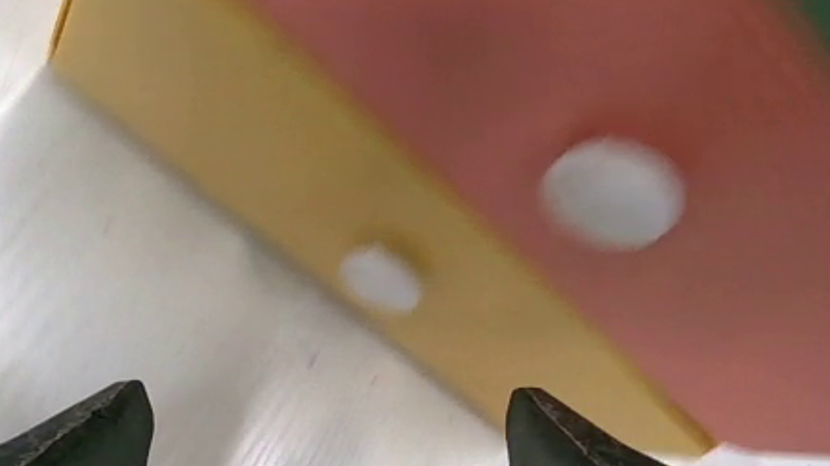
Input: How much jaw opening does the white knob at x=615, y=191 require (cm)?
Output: 2.0
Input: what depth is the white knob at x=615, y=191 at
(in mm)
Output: 116
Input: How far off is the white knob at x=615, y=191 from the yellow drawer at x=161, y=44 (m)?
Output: 0.093
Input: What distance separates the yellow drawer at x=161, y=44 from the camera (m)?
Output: 0.149
